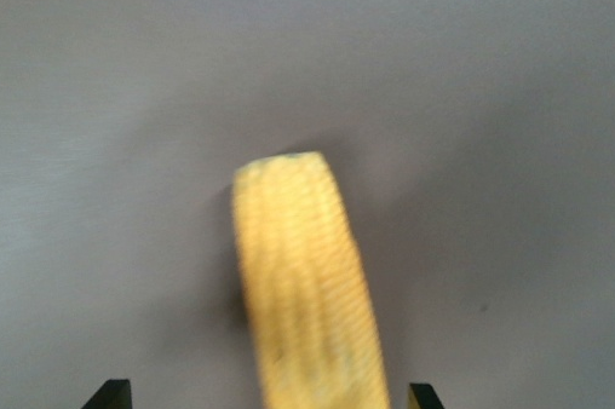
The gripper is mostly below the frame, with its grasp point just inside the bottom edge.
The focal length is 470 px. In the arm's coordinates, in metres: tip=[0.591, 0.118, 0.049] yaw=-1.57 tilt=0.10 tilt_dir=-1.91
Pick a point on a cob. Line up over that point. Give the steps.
Cob: at (314, 344)
Where the gripper would land: (271, 371)
Error right in the picture: about 0.016 m
Error up in the picture: about 0.012 m
Picture right, in the arm's axes = (cos(yaw), sin(yaw)) = (cos(-1.57), sin(-1.57)) = (0.001, -1.000)
Picture up, in the arm's axes = (-sin(yaw), cos(yaw)) = (1.000, 0.001)
Move = error right * picture right + error up * picture up = 0.016 * (0.001, -1.000) + 0.012 * (1.000, 0.001) = (0.012, -0.016) m
New position = tip + move = (0.591, 0.118) + (0.012, -0.016) = (0.603, 0.102) m
Length of the move = sqrt(0.012^2 + (-0.016)^2) = 0.02000 m
Already lined up (within 0.02 m)? 0.02000 >= 0.02, so no
